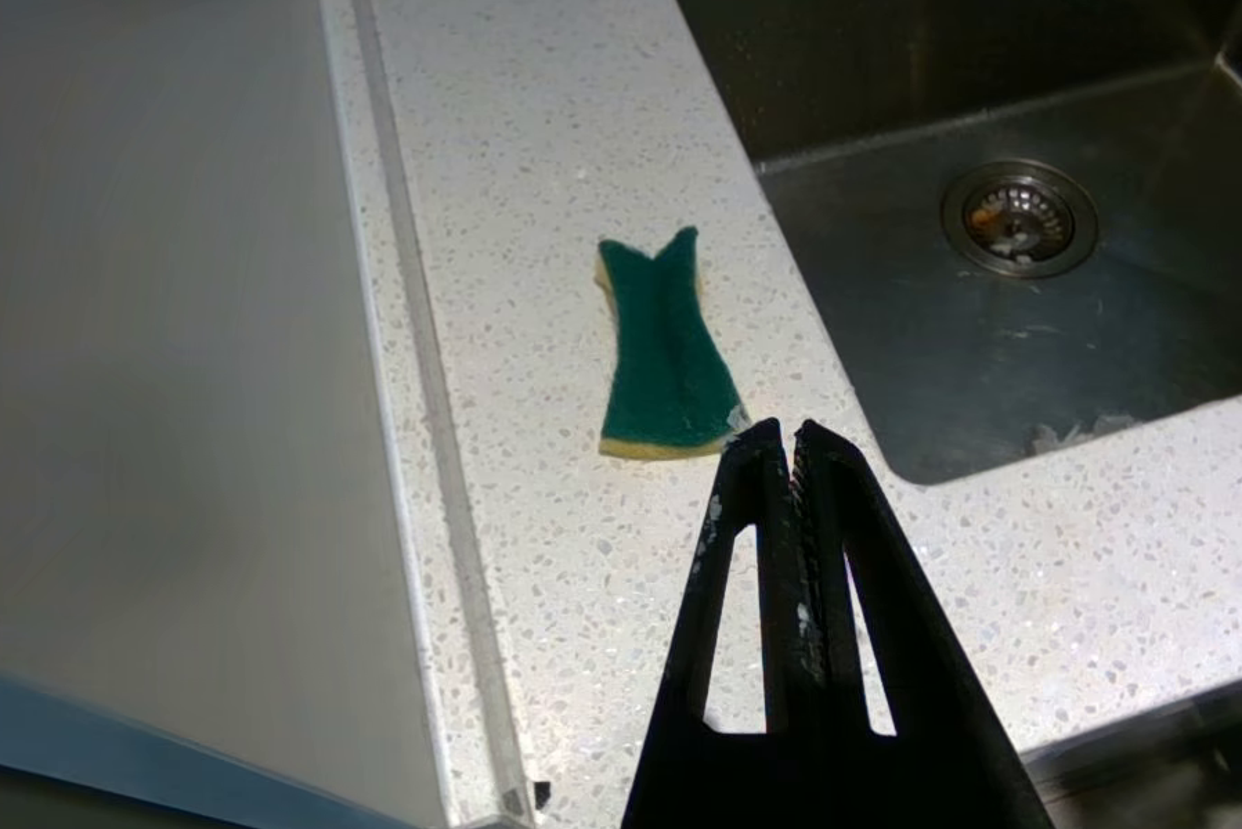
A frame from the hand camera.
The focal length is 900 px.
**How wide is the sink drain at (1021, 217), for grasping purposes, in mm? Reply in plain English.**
About 117 millimeters across.

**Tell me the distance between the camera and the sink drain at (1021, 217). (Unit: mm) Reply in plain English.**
Maybe 699 millimeters.

